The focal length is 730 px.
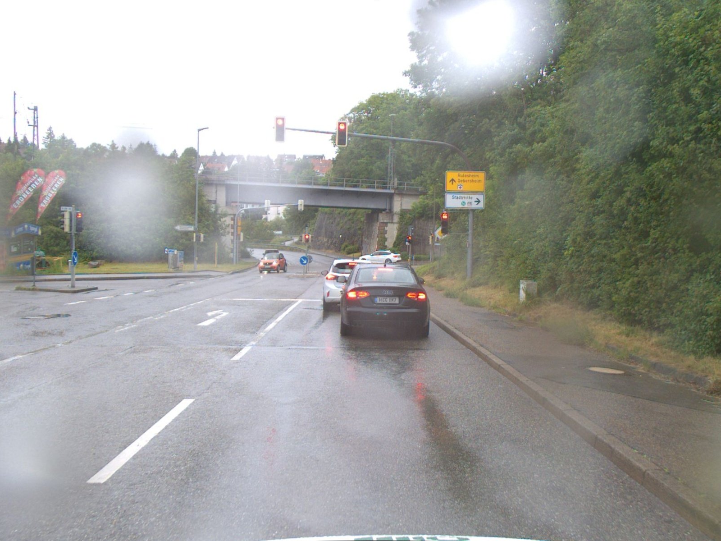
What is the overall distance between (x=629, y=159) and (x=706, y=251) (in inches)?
123

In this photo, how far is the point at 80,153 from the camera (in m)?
74.0

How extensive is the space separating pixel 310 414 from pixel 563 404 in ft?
8.02

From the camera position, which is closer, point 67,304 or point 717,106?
point 717,106

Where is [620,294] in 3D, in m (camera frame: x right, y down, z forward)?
(5.01, 0.45, 13.95)

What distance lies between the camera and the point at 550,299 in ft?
62.3

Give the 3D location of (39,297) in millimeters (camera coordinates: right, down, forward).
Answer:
(-10543, 846, 24105)

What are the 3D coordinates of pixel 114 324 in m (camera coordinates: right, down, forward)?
(-5.07, 1.06, 15.08)

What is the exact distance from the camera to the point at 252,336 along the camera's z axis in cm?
1318

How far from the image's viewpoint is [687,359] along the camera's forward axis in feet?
32.4

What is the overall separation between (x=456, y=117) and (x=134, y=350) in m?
32.6

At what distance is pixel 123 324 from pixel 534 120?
19.5 m

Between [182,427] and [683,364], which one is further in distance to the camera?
[683,364]

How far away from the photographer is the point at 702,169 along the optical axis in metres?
11.1

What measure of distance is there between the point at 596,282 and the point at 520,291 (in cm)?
350

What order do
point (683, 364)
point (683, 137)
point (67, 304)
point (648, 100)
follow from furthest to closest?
point (67, 304)
point (648, 100)
point (683, 137)
point (683, 364)

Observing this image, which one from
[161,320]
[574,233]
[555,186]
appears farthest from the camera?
[555,186]

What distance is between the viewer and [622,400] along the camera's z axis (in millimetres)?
7123

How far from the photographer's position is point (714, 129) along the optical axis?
10926mm

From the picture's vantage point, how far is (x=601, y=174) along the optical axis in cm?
1436

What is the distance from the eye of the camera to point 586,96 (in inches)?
825

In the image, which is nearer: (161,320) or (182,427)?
(182,427)

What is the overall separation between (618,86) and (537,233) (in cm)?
758
